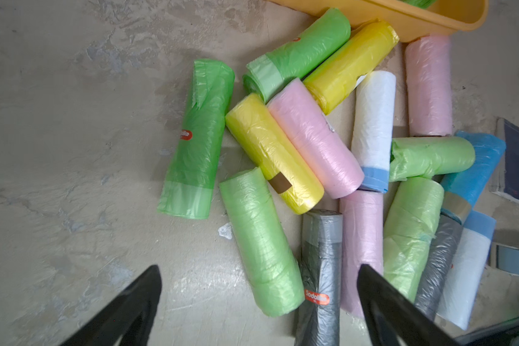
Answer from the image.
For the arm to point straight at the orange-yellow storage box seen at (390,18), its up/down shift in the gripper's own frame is 115 mm up.
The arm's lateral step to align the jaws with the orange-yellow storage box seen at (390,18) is 160 mm to the right.
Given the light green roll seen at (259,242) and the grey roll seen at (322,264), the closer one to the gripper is the light green roll.
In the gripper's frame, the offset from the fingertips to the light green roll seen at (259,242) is 1 mm to the left, 70 mm down and 79 mm forward.
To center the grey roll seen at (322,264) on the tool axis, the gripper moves 66 mm to the right and 108 mm down.
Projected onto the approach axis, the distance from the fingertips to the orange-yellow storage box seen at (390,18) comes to 235 mm.
